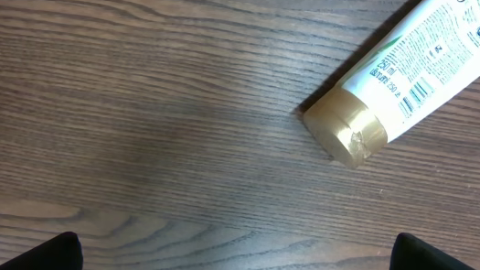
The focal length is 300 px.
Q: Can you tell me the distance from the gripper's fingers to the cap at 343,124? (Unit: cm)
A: 11.0 cm
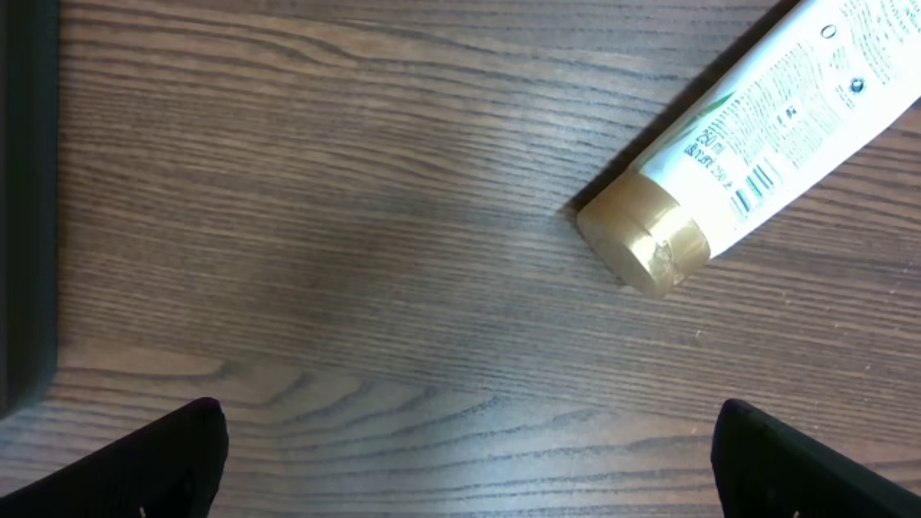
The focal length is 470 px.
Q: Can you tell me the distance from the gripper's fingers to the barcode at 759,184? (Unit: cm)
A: 14.7 cm
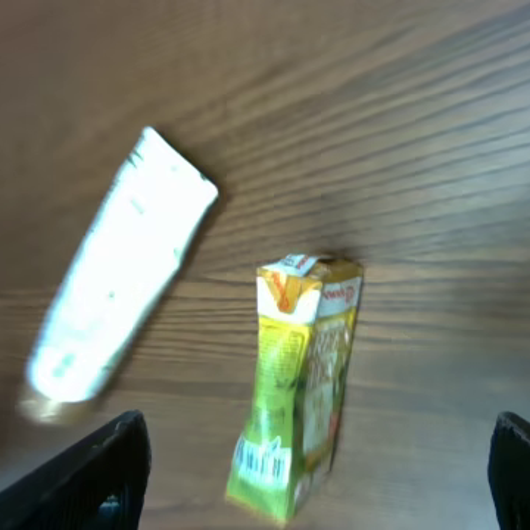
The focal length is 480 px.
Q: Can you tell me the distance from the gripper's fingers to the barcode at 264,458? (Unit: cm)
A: 14.7 cm
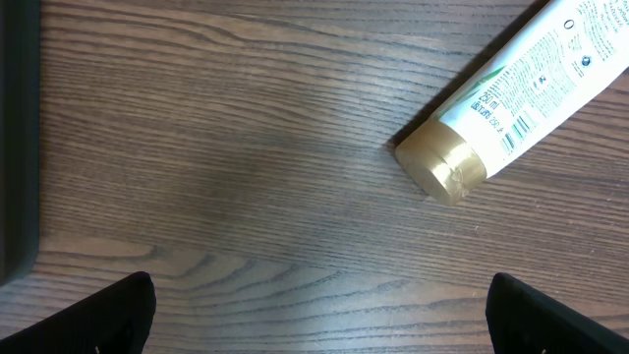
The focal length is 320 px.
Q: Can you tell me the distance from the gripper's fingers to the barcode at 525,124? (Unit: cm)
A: 15.1 cm
